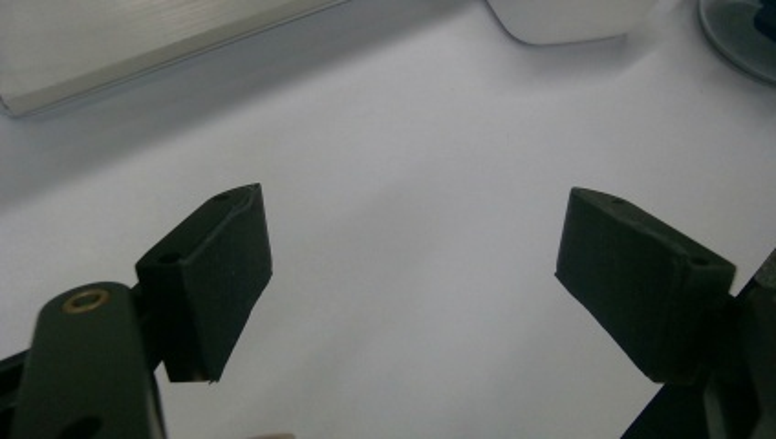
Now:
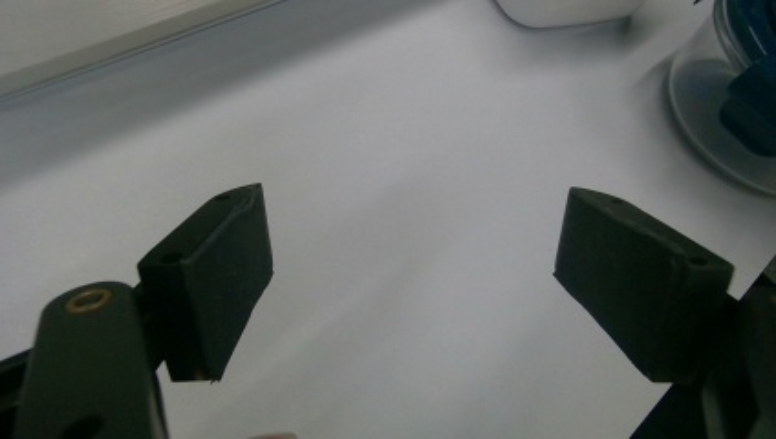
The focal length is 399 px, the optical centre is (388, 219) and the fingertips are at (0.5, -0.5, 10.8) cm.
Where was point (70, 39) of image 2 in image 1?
[101, 54]
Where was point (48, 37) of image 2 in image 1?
[81, 53]
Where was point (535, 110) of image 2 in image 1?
[538, 122]
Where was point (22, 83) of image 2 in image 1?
[56, 96]
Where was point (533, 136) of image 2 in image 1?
[536, 145]
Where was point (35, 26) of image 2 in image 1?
[69, 43]
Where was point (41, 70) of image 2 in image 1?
[73, 84]
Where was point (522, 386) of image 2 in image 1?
[524, 385]
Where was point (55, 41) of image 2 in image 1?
[87, 56]
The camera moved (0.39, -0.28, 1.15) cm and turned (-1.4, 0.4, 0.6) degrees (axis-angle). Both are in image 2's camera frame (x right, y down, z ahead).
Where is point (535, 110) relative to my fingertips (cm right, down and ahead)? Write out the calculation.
Same point in image 1: (538, 122)
Lens distortion: small
Corrected for the turn = (538, 122) rotated by (1.4, -0.4, -0.6) degrees = (535, 110)
Shift in x = 535 − 535 = 0 px, too small to triangulate
Depth ≈ 24.4 cm
Right of the camera = (x − centre x) × depth ÷ focal length = (535 − 388) × 24.4 ÷ 399 = 9.0 cm
Down from the camera = (y − centre y) × depth ÷ focal length = (110 − 219) × 24.4 ÷ 399 = -6.7 cm
Offset = (right, down, depth) − fingertips = (9.0, -6.7, 24.4) − (0.5, -0.5, 10.8) = (8.5, -6.2, 13.6) cm
Between the fingers? no
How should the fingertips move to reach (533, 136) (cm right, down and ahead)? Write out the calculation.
Same point in image 1: (536, 145)
Lens distortion: small
Corrected for the turn = (536, 145) rotated by (1.4, -0.4, -0.6) degrees = (533, 134)
Shift in y = 134 − 136 = -2 px, too small to triangulate
Depth ≈ 23.6 cm
Right of the camera = (x − centre x) × depth ÷ focal length = (533 − 388) × 23.6 ÷ 399 = 8.6 cm
Down from the camera = (y − centre y) × depth ÷ focal length = (136 − 219) × 23.6 ÷ 399 = -4.9 cm
Offset = (right, down, depth) − fingertips = (8.6, -4.9, 23.6) − (0.5, -0.5, 10.8) = (8.1, -4.4, 12.8) cm
Between the fingers? no
